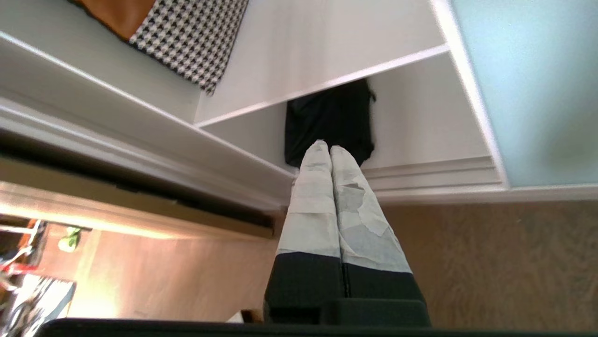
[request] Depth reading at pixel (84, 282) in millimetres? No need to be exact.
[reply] 2132
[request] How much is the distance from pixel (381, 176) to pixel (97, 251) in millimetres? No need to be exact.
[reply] 2189
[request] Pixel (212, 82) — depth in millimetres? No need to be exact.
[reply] 770
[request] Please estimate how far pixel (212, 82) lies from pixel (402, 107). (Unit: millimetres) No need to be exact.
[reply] 588
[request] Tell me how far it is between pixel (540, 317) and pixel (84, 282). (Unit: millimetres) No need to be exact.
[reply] 2591
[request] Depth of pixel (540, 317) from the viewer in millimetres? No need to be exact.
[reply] 684
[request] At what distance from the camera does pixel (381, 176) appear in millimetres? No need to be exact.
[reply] 948
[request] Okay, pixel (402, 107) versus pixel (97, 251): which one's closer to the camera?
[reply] pixel (402, 107)
